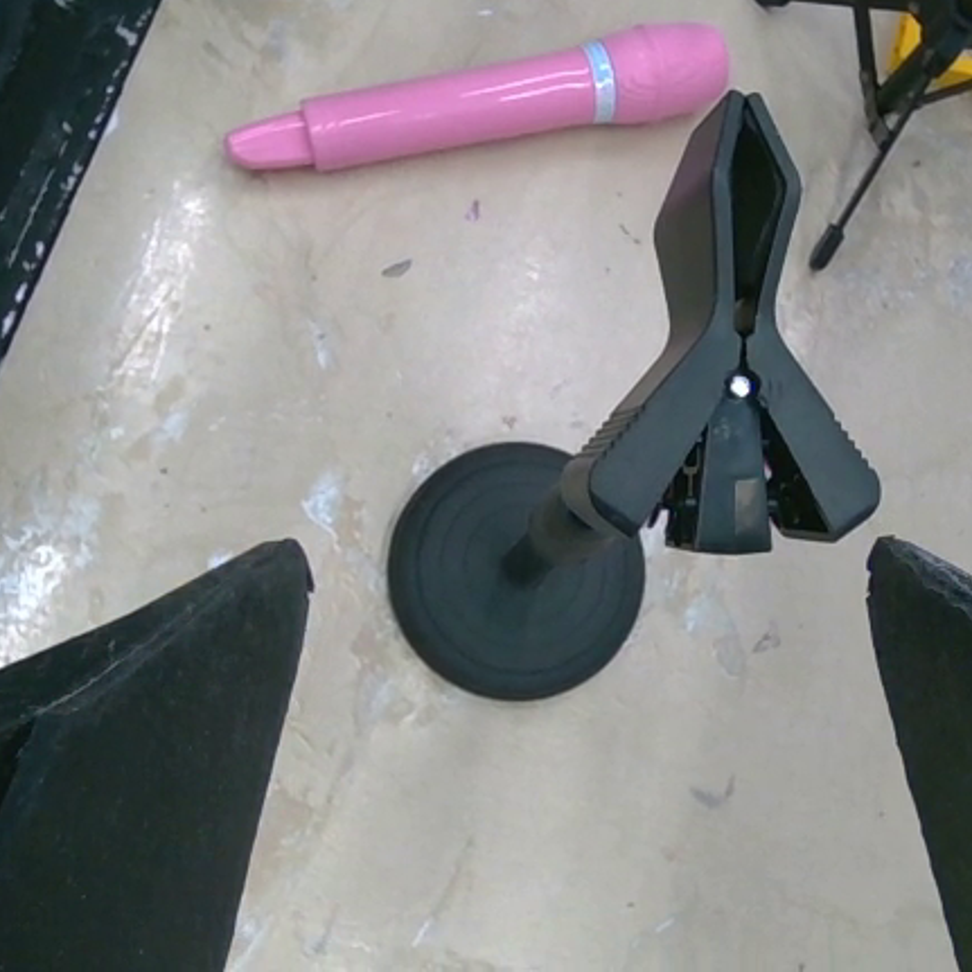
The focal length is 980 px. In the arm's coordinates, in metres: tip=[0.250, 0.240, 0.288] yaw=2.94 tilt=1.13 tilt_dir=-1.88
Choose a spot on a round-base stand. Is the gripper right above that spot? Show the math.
Round-base stand: at (513, 639)
Going straight down, the gripper lands at: (431, 702)
Offset right in the image ≈ 0.031 m
Offset up in the image ≈ 0.026 m
Image right, in the arm's axes = (cos(yaw), sin(yaw)) = (cos(2.94), sin(2.94)) = (-0.980, 0.200)
Image up, in the arm's axes = (-sin(yaw), cos(yaw)) = (-0.200, -0.980)
Move = offset right × image right + offset up × image up = 0.031 × (-0.980, 0.200) + 0.026 × (-0.200, -0.980) = (-0.036, -0.019) m
New position = tip + move = (0.250, 0.240) + (-0.036, -0.019) = (0.214, 0.221) m
Length of the move = √((-0.036)² + (-0.019)²) = 0.041 m
Lined up (within 0.02 m)? 0.041 ≥ 0.02, so no
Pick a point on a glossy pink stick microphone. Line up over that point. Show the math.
Glossy pink stick microphone: at (643, 75)
Going straight down, the gripper lands at: (431, 702)
Offset right in the image ≈ 0.079 m
Offset up in the image ≈ 0.281 m
Image right, in the arm's axes = (cos(yaw), sin(yaw)) = (cos(2.94), sin(2.94)) = (-0.980, 0.200)
Image up, in the arm's axes = (-sin(yaw), cos(yaw)) = (-0.200, -0.980)
Move = offset right × image right + offset up × image up = 0.079 × (-0.980, 0.200) + 0.281 × (-0.200, -0.980) = (-0.134, -0.260) m
New position = tip + move = (0.250, 0.240) + (-0.134, -0.260) = (0.116, -0.020) m
Length of the move = √((-0.134)² + (-0.260)²) = 0.292 m
Already lined up (within 0.02 m)? 0.292 ≥ 0.02, so no
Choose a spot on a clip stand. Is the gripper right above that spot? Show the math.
Clip stand: at (950, 3)
Going straight down, the gripper lands at: (431, 702)
Offset right in the image ≈ 0.204 m
Offset up in the image ≈ 0.298 m
Image right, in the arm's axes = (cos(yaw), sin(yaw)) = (cos(2.94), sin(2.94)) = (-0.980, 0.200)
Image up, in the arm's axes = (-sin(yaw), cos(yaw)) = (-0.200, -0.980)
Move = offset right × image right + offset up × image up = 0.204 × (-0.980, 0.200) + 0.298 × (-0.200, -0.980) = (-0.260, -0.251) m
New position = tip + move = (0.250, 0.240) + (-0.260, -0.251) = (-0.010, -0.011) m
Length of the move = √((-0.260)² + (-0.251)²) = 0.361 m
Lined up (within 0.02 m)? 0.361 ≥ 0.02, so no
